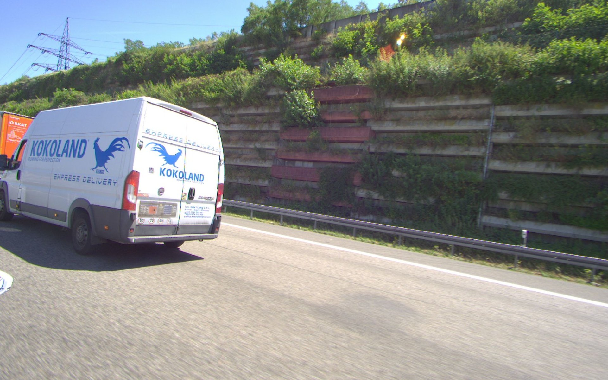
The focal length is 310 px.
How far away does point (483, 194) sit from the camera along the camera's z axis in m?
13.8

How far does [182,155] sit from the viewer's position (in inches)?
168

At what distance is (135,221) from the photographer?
4.61m

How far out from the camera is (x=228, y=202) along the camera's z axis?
204 inches

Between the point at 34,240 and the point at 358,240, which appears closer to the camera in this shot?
the point at 34,240

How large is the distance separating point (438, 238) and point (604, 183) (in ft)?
24.0

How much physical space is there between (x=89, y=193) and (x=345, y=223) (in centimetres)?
1005

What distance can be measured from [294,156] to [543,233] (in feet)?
43.1

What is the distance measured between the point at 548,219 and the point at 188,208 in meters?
14.2

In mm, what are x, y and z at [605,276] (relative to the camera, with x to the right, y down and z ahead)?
(10146, 2540, 10543)

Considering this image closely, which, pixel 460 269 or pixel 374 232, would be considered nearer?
pixel 460 269

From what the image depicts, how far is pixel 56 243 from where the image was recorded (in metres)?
6.21

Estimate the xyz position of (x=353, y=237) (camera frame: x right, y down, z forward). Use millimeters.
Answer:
(2117, 1638, 13705)

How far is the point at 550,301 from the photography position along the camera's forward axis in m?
6.59

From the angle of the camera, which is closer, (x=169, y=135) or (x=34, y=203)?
(x=169, y=135)

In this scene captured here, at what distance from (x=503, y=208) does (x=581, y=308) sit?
8.92 metres

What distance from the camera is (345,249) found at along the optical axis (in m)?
10.5

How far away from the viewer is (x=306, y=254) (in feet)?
27.5

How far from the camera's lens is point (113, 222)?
5100 millimetres

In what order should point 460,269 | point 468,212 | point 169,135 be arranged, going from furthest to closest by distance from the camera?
point 468,212
point 460,269
point 169,135

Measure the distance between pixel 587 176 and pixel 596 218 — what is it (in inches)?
73.9

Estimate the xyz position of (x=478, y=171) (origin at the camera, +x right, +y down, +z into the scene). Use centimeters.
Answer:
(789, -120, 1426)

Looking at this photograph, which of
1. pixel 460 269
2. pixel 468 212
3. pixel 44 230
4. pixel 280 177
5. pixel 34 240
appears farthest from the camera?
pixel 280 177
